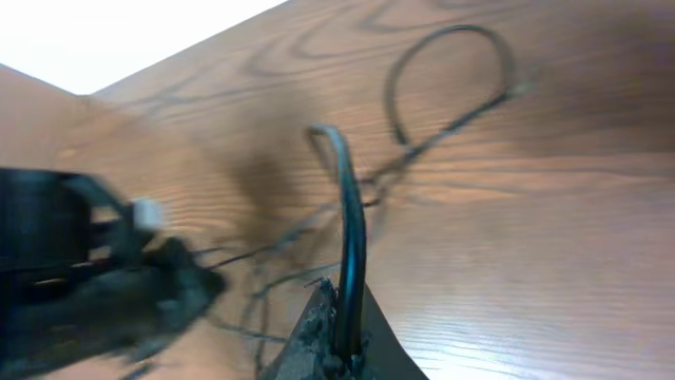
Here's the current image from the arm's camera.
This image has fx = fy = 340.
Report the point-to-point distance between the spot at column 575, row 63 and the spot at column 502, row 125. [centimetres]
8.3
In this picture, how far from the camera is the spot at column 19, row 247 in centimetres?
19.6
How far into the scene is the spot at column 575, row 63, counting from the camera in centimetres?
31.8
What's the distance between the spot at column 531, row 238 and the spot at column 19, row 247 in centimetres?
37.5
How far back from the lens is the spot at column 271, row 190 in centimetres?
45.8
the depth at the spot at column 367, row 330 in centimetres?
6.6
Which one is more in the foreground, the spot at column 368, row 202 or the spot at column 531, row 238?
spot at column 531, row 238
